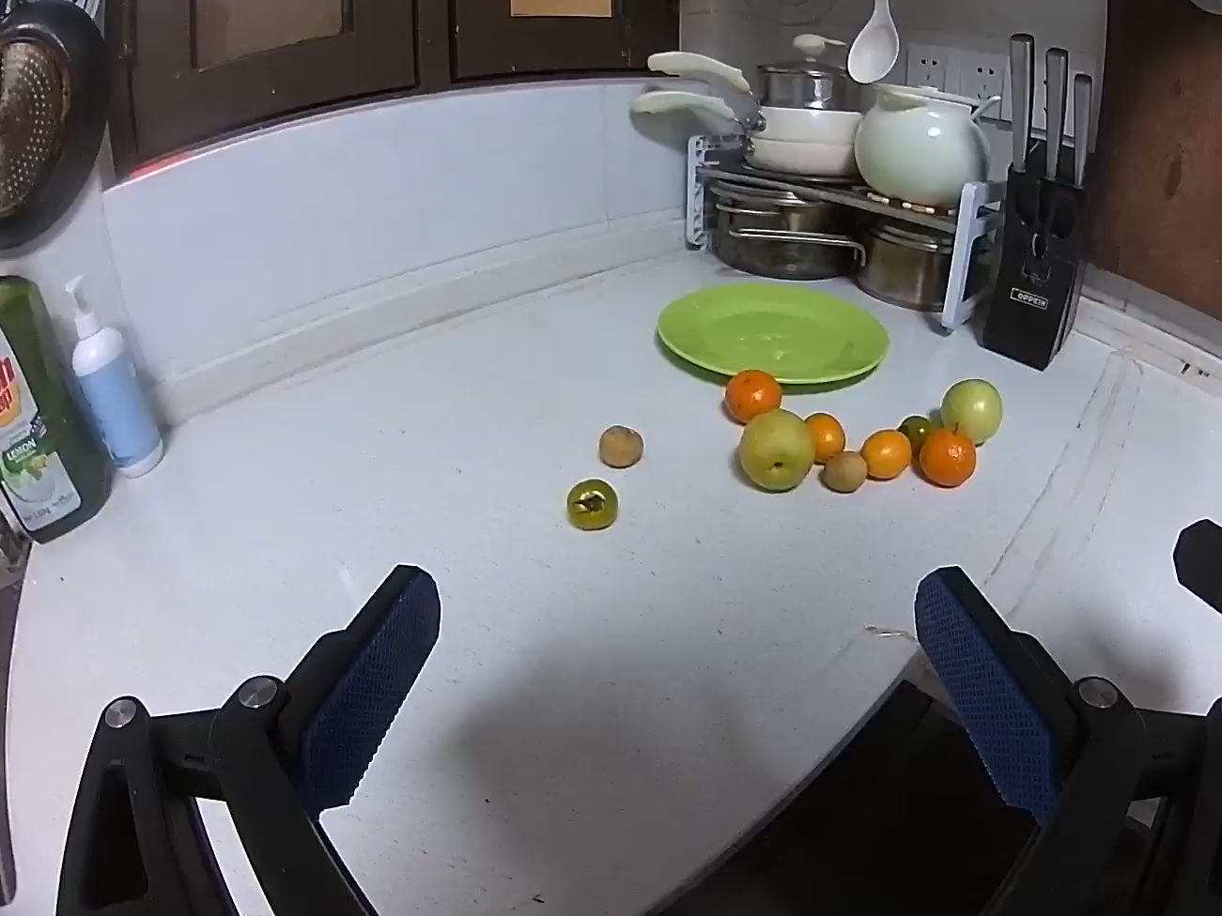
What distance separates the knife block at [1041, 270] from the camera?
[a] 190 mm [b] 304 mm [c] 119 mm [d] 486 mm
d
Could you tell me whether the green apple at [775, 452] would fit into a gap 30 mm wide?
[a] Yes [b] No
b
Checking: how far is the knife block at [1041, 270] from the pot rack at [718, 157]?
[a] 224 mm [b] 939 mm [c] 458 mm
c
